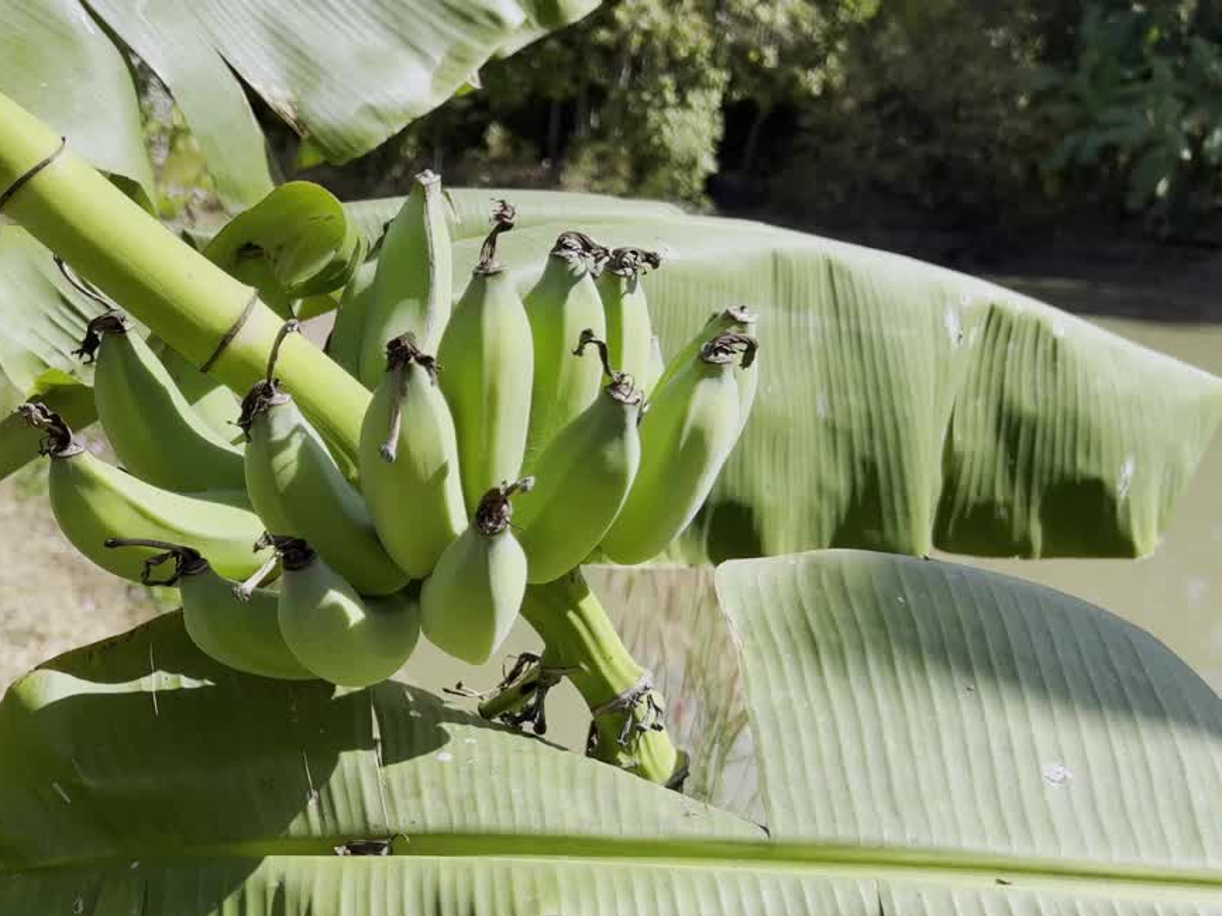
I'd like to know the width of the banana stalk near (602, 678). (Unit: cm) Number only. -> 3.0
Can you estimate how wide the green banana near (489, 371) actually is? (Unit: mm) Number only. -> 39
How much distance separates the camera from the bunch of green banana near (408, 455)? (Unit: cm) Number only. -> 92.0
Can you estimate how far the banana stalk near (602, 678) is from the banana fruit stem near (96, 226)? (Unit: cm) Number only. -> 32.2
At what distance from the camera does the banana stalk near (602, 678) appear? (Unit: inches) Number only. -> 41.4
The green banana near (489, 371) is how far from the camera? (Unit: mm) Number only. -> 965
